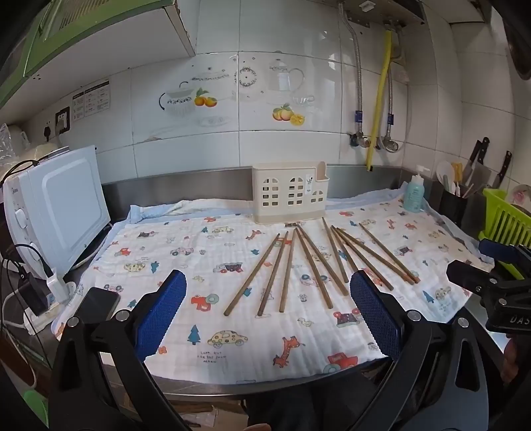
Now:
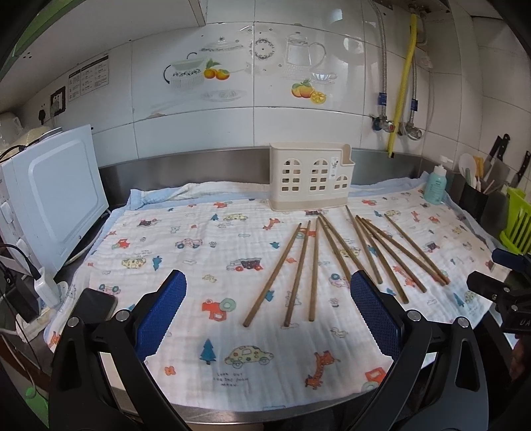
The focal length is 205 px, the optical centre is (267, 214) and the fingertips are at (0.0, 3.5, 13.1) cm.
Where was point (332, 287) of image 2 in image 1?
[302, 286]
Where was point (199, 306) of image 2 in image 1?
[189, 300]
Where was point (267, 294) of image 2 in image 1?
[245, 291]
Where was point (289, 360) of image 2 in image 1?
[261, 343]
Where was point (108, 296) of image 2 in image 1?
[112, 293]
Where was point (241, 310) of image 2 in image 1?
[223, 303]
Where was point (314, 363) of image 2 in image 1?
[282, 346]
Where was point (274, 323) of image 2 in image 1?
[250, 313]
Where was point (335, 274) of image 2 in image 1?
[306, 274]
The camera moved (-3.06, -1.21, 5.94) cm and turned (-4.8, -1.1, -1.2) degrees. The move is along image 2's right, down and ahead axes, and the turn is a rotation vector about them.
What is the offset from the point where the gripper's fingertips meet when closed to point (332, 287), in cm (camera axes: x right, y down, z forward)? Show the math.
Match in image 1: (302, 286)
Lens distortion: too large to triangulate
Depth by eye ≈ 26.7 cm
Right of the camera ≈ 9.1 cm
Down from the camera ≈ 10.4 cm
From the fingertips = (right, down, depth) − fingertips = (9.1, 10.4, 26.7) − (0.0, 3.5, 13.1) = (9.1, 6.9, 13.6) cm
Is that point where the fingertips would close? no
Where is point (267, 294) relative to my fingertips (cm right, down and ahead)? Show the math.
Match in image 1: (245, 291)
Lens distortion: small
With the camera's turn undone = (245, 291) rotated by (4.8, 1.1, 1.2) degrees = (248, 271)
Disparity in y = 271 − 294 = -23 px
Pixels from centre = 271 − 214 = 57 px
Depth = (focal length × move down − pixels from centre × move ahead) / disparity = (205 × (-1.21) − 57 × 5.94) / (-23) = (-248.05 − 338.58) / (-23) = -586.63 / (-23) = 25.5 cm
Right of the camera ≈ 0.0 cm
Down from the camera ≈ 10.5 cm
From the fingertips = (right, down, depth) − fingertips = (0.0, 10.5, 25.5) − (0.0, 3.5, 13.1) = (0.0, 7.0, 12.4) cm
Is that point where the fingertips would close? no
